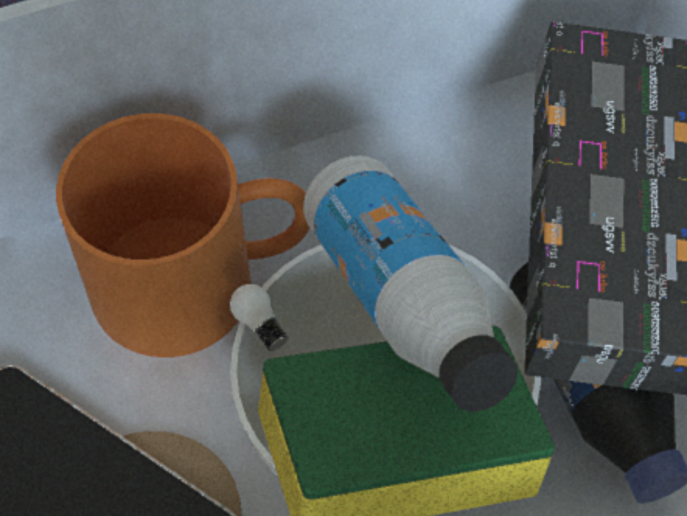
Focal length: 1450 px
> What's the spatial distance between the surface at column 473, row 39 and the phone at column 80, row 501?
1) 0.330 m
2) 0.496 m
1) 0.330 m
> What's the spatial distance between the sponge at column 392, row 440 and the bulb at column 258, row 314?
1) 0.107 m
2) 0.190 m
1) 0.107 m
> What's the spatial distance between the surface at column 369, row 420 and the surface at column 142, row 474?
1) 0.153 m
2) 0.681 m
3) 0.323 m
1) 0.153 m
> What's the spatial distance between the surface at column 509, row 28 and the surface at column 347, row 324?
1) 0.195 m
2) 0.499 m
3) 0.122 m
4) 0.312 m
1) 0.195 m
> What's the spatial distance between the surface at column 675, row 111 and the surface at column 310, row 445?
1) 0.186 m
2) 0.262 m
2) 0.262 m
